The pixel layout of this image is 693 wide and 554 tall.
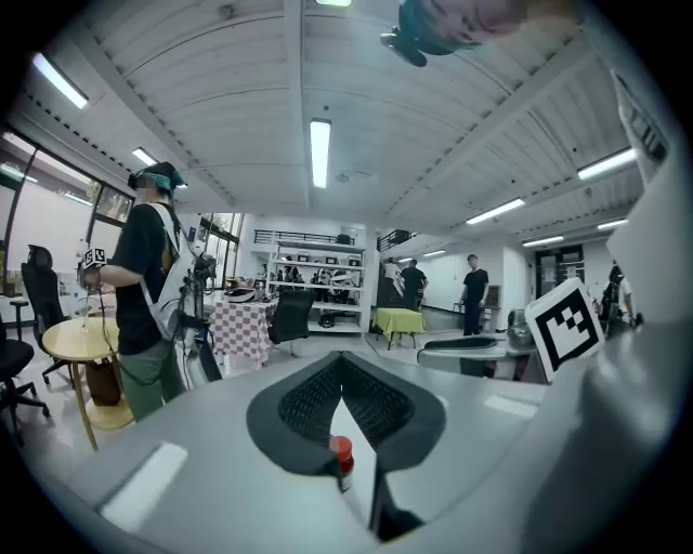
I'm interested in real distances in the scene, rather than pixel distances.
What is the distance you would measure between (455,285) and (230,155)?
6.589m

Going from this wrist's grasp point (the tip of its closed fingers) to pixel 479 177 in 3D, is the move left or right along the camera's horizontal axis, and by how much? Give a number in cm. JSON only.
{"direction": "right", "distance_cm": 216.0}

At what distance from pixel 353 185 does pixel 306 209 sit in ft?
4.499

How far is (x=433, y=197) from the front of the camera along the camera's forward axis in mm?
2784

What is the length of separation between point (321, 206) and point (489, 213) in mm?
3482

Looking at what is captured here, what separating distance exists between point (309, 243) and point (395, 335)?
2.716 meters

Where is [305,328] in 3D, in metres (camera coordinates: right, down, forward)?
(-0.452, 0.674, 1.923)

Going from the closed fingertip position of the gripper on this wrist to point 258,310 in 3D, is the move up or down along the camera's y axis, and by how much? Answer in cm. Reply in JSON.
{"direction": "down", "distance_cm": 33.6}

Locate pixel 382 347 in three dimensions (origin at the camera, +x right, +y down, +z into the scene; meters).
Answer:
(0.714, 1.335, 2.739)

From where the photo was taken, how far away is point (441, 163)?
184.7 cm

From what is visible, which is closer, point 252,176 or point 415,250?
point 252,176

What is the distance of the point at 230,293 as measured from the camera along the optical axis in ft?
5.556

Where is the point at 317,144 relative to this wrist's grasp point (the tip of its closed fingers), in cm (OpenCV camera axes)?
(-27.4, -142.9, 135.7)

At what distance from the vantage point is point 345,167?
229.9cm

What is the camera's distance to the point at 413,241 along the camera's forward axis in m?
5.414

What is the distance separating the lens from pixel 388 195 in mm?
3020

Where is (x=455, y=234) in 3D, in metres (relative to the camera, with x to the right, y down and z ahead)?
(3.137, -1.099, 3.986)

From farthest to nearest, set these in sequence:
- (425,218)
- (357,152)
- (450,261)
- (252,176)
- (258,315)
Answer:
(450,261) → (425,218) → (252,176) → (357,152) → (258,315)

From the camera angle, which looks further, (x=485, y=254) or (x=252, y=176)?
(x=485, y=254)

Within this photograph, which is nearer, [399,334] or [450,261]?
[399,334]

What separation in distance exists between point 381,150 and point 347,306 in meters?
2.894

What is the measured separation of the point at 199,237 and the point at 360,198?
4.846m

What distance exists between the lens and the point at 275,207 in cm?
357.3

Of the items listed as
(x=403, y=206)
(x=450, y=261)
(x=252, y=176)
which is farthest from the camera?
(x=450, y=261)

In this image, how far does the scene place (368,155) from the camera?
6.552 ft

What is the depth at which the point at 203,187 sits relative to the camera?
250.3cm

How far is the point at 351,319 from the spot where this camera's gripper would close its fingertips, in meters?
3.812
